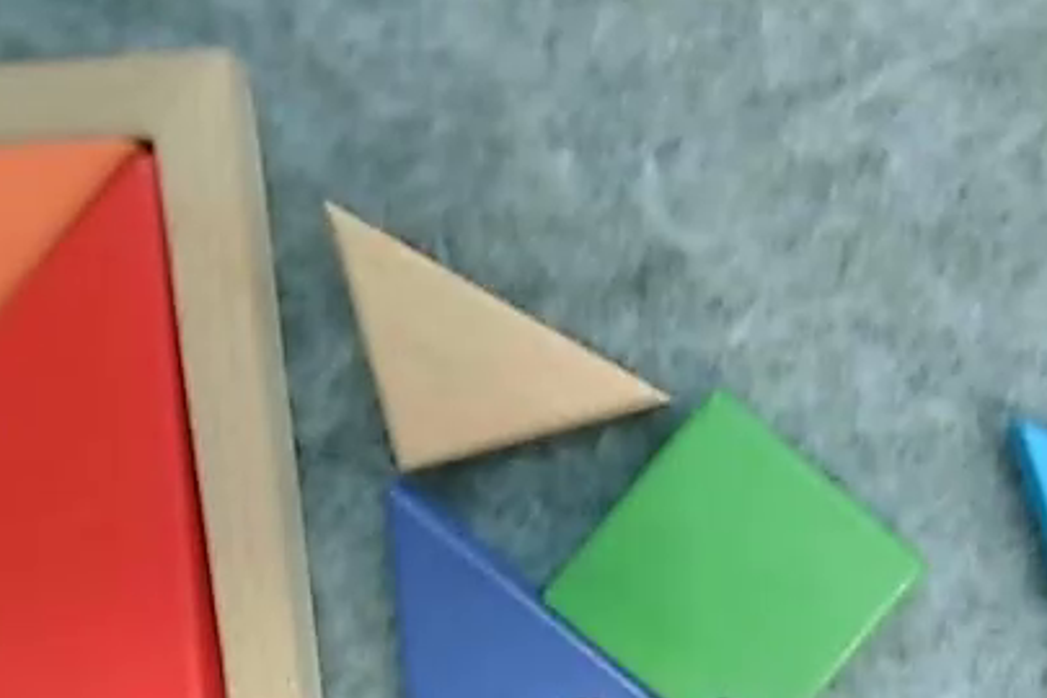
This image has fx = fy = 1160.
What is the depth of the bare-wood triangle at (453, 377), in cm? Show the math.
Real span ≈ 2.4 cm
Endpoints: (401, 470), (498, 299)
Span in pixels = √((498 − 401)² + (470 − 299)²) = 197 px
Depth = focal length × real span ÷ span in pixels = 1160 × 2.4 ÷ 197 = 14.1 cm
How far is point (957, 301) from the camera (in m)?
0.15
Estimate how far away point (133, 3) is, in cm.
14.6
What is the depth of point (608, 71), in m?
0.15
